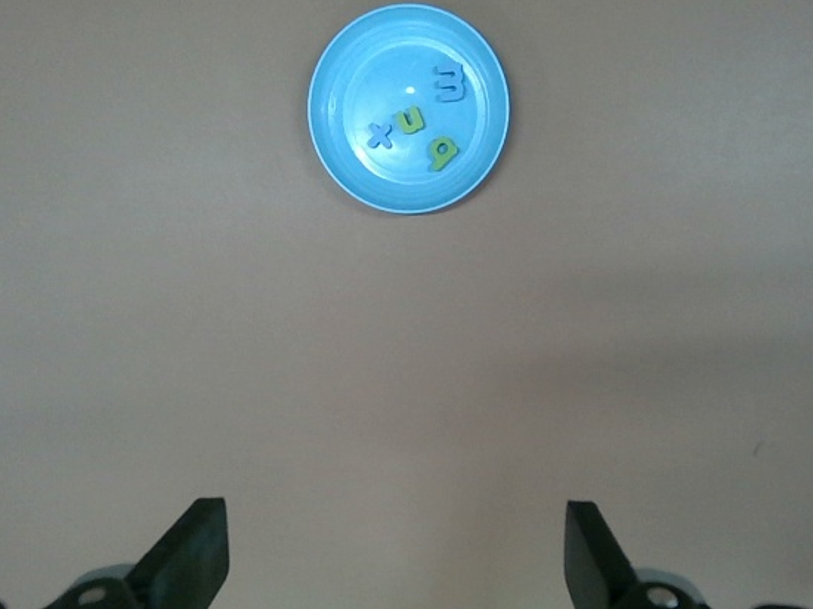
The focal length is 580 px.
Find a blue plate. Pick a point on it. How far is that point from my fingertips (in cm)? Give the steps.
Where the fingertips would meet: at (395, 533), depth ~ 16.4 cm
Blue plate: at (354, 74), depth ~ 57.6 cm
Forward = object depth - fingertip depth = 57.6 - 16.4 = 41.2 cm
Right of the fingertips ~ -6.8 cm
Down from the fingertips ~ -30.7 cm
Distance = sqrt(forward**2 + right**2 + down**2) = sqrt(41.2**2 + (-6.8)**2 + (-30.7)**2) = 51.8 cm
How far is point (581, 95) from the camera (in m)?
0.579
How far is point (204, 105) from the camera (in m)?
0.594
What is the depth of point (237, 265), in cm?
62.0
